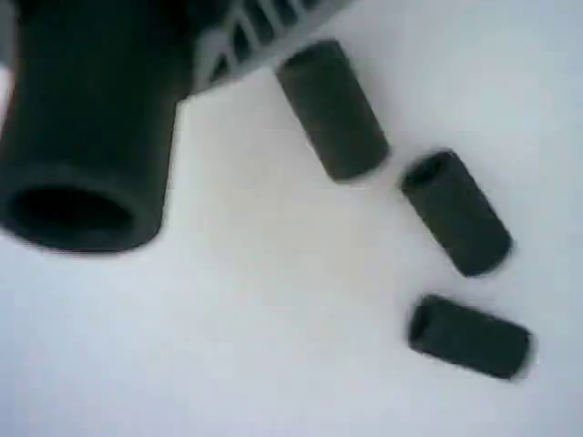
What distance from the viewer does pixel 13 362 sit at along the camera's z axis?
9.08 inches

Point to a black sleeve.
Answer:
(86, 137)

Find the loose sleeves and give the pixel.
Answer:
[455, 214]

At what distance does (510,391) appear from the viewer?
0.21 metres

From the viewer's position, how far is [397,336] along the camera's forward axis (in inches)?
9.06

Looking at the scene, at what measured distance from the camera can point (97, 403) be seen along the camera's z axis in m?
0.22
